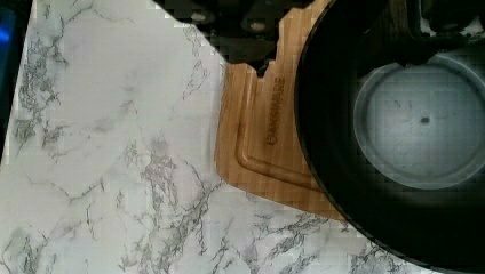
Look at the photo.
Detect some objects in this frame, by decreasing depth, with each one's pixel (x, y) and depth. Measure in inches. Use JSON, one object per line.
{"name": "wooden cutting board", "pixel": [257, 151], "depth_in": 9.8}
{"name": "black pan", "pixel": [399, 151], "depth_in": 9.3}

